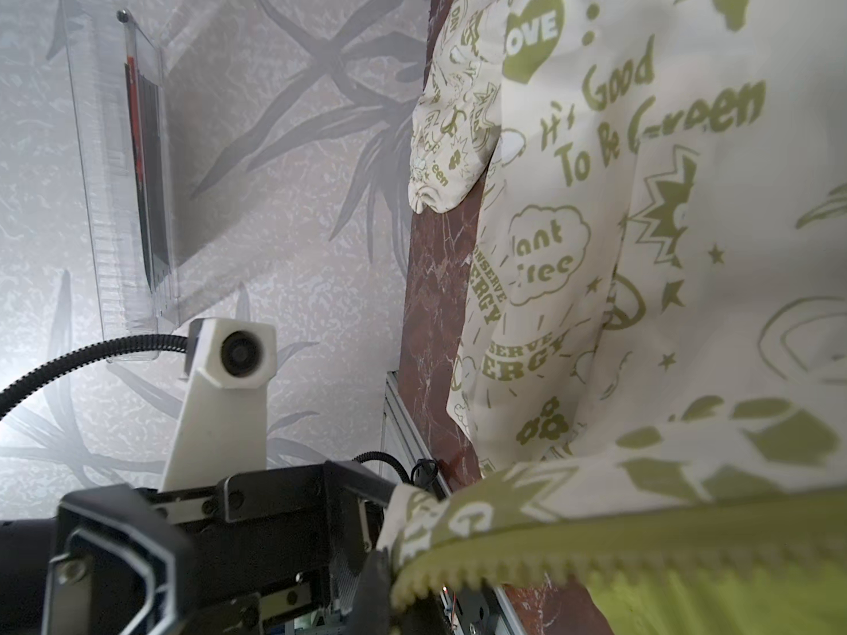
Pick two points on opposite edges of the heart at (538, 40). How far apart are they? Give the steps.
Physical size: about 2.1 cm
Opposite edges: (505, 39), (557, 42)
Size in pixels = sqrt((557 - 505)^2 + (42 - 39)^2) = 52 px
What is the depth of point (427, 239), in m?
0.489
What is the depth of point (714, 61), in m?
0.119
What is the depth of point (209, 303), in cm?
59.2
